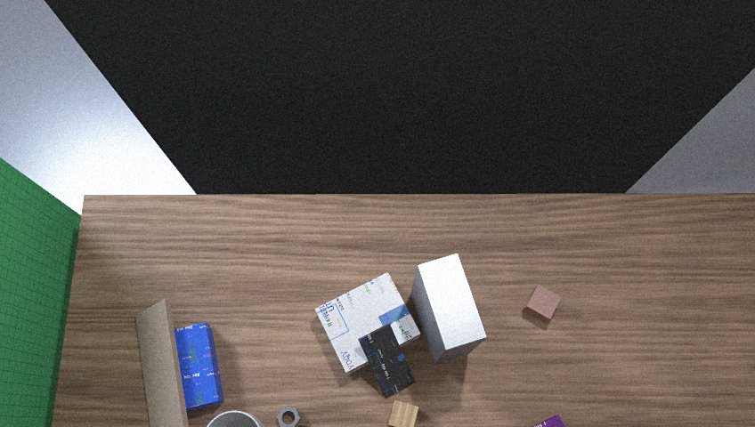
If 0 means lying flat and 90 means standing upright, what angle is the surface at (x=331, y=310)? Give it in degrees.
0

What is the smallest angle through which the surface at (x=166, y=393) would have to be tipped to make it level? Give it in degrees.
41

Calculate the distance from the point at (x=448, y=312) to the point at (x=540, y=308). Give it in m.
0.191

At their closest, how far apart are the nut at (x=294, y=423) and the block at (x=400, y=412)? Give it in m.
0.111

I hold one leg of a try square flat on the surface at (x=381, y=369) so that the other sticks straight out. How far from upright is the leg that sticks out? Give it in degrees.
42

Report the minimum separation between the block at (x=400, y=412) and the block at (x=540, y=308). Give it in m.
0.189

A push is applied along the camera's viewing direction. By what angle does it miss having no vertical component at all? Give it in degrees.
72

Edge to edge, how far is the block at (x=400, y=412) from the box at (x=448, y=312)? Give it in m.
0.058

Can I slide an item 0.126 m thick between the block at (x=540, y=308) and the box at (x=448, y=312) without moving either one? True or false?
false

